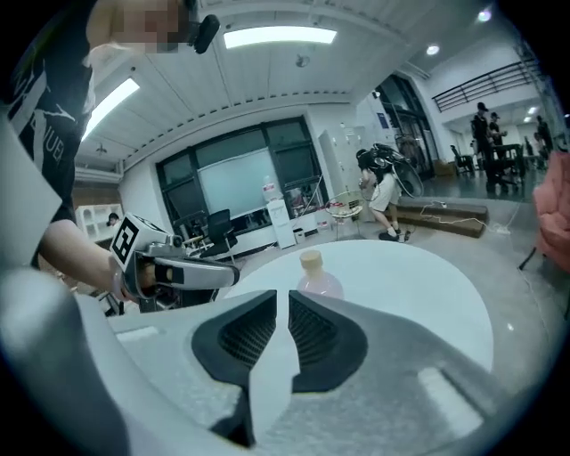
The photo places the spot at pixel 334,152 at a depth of 2.09 metres.
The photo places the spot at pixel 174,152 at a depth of 2.30 metres.
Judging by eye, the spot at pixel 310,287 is 0.18 metres from the camera.
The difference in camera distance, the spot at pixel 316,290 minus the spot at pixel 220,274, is 0.03 metres.
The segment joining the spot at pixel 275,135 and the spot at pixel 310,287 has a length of 3.25 metres.
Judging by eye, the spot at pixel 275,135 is 2.69 metres from the camera.
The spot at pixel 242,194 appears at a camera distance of 2.77 metres.
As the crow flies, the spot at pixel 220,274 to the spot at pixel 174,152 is 3.58 metres.
